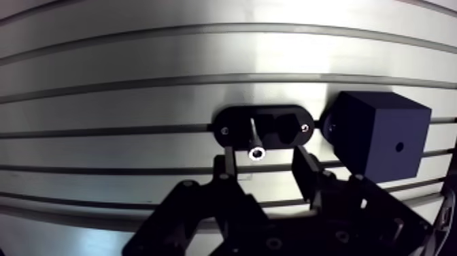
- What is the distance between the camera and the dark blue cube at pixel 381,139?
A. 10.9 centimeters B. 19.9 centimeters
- B
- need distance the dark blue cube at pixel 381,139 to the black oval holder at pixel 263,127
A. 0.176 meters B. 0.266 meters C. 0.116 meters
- C
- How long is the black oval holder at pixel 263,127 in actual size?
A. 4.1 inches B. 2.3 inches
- A
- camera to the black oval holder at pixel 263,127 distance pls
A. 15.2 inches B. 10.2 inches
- B
